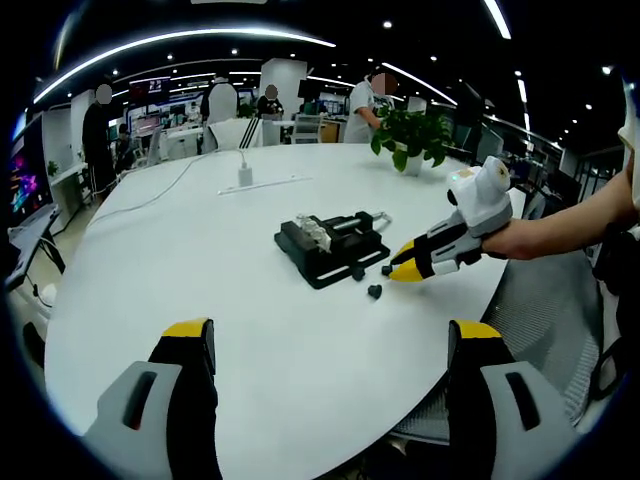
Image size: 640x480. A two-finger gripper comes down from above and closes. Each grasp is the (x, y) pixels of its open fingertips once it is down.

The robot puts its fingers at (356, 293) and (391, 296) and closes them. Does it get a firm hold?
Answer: Yes

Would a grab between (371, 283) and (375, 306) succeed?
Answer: Yes

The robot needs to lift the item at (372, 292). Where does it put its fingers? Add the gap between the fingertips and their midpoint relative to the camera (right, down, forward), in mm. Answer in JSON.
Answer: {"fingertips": [[358, 290], [389, 298]], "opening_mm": 42, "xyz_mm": [60, 79, 262]}

